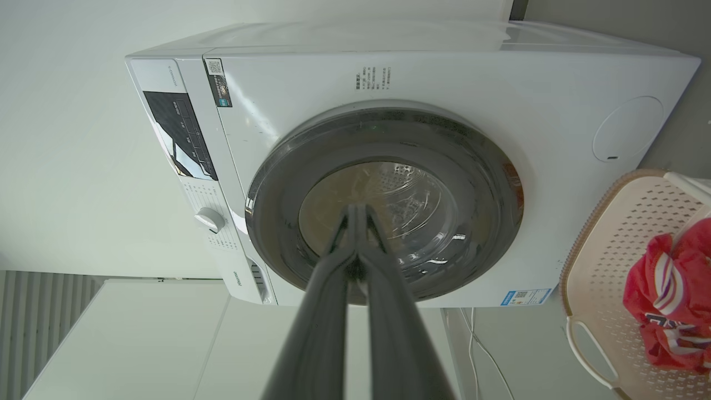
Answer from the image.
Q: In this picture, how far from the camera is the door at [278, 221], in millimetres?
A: ~487 millimetres.
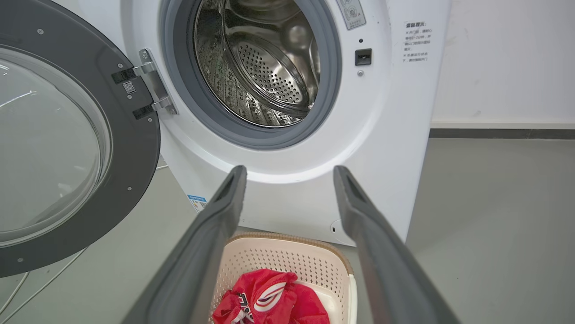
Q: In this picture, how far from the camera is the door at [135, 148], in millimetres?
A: ~454 millimetres.
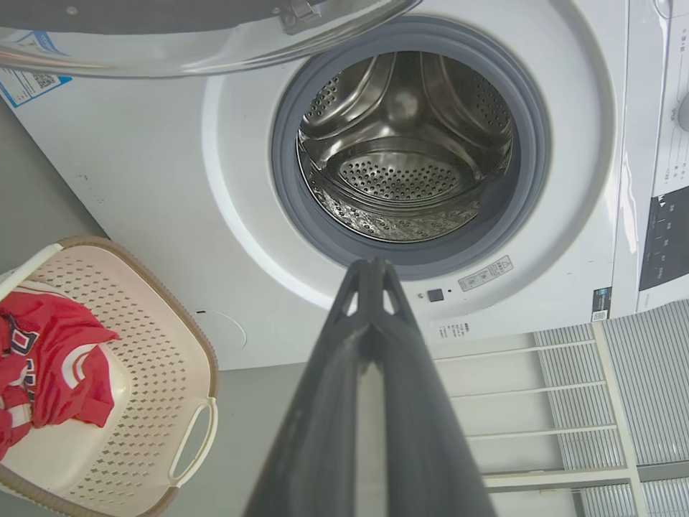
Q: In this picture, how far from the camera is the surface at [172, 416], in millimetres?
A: ~530 millimetres.
